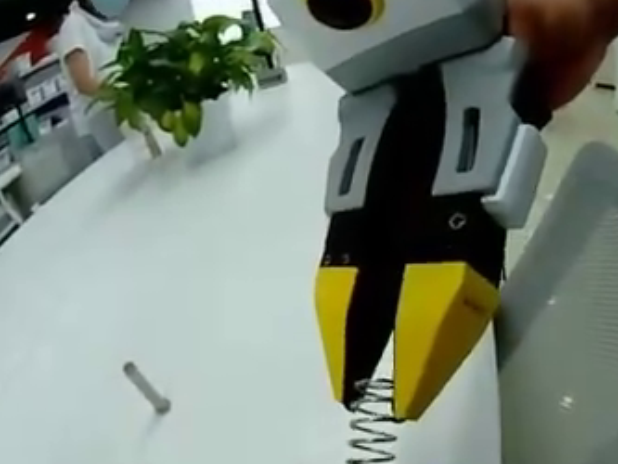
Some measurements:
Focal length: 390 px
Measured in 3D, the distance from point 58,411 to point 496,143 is 45cm.
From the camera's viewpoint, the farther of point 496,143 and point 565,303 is point 565,303.
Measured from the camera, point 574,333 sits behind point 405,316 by 12cm.
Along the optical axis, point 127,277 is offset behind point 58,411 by 18cm.
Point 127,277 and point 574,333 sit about 52cm from each other.
